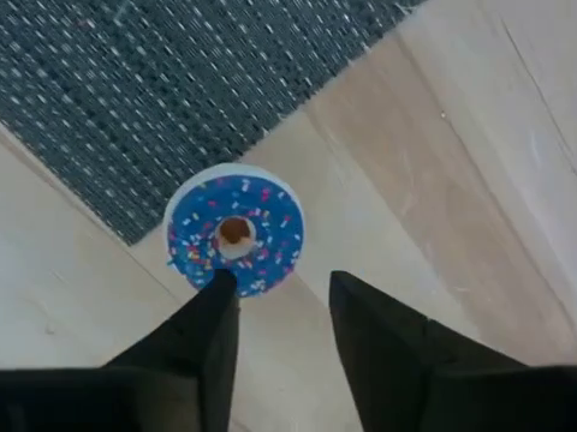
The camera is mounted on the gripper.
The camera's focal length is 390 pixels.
Query: What lateral and vertical jog brings the TCP onto the line toward the blue-iced sprinkled donut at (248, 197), in centimetres? Leave out the unit. Use signs: + is right and down.
Result: (-1.0, -2.0)
Query: what's the forward distance to the blue-iced sprinkled donut from the fingertips along the approach axis
Answer in centimetres. Leave out the unit.
Result: 1.7
